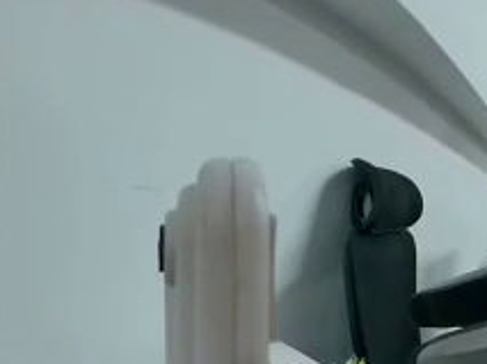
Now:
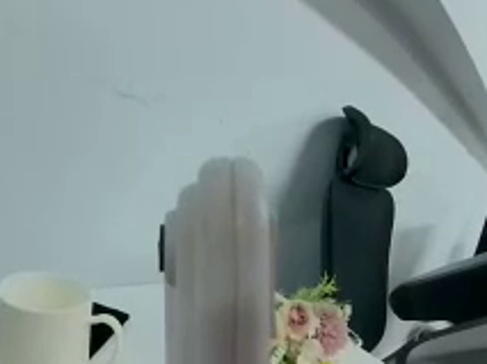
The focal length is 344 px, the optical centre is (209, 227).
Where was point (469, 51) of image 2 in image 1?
[466, 77]
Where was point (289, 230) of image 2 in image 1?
[313, 287]
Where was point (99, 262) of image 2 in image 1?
[129, 350]
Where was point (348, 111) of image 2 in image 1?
[357, 162]
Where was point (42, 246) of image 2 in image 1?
[72, 342]
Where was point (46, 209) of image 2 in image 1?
[73, 307]
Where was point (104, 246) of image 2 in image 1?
[132, 334]
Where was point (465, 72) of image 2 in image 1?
[465, 96]
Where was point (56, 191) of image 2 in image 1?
[80, 289]
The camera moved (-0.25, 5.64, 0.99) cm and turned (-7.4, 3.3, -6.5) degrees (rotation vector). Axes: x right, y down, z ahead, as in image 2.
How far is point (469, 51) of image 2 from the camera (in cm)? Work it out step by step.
Same point in image 1: (466, 77)
Lens distortion: too large to triangulate
Depth by eye ≈ 83.4 cm
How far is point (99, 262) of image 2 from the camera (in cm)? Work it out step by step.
Same point in image 1: (129, 350)
Lens distortion: too large to triangulate
Depth by eye ≈ 53.4 cm
